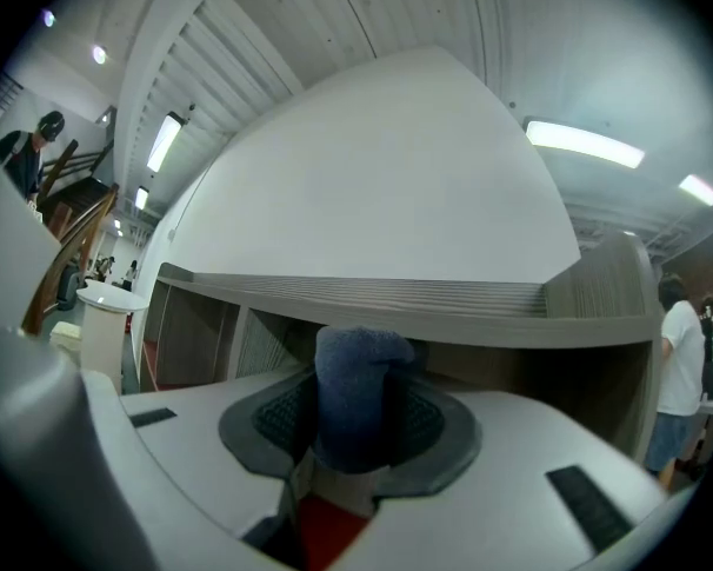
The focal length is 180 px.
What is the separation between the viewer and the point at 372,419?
86 mm

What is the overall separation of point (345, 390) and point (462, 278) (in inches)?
7.42

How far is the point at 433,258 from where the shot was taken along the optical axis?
22.0 centimetres

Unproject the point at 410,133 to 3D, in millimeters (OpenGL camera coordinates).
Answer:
(117, 328, -302)

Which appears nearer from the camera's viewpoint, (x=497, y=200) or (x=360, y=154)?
(x=497, y=200)

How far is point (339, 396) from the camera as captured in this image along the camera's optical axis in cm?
8.2

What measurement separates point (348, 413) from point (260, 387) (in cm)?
4.7

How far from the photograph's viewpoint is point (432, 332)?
0.068m

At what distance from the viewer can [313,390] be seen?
0.287ft

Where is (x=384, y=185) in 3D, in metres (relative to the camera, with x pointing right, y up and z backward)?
(0.049, 0.177, -0.287)

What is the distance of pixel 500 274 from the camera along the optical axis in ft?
0.589

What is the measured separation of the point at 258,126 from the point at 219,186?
64.9cm

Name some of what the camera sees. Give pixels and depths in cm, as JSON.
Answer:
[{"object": "blue cloth", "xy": [358, 387], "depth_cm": 8.1}]

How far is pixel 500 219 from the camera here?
0.193 metres

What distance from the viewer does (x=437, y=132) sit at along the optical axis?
0.275 m

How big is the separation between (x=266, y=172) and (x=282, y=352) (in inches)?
24.91

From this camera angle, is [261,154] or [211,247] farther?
[261,154]

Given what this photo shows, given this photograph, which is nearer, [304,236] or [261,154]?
[304,236]
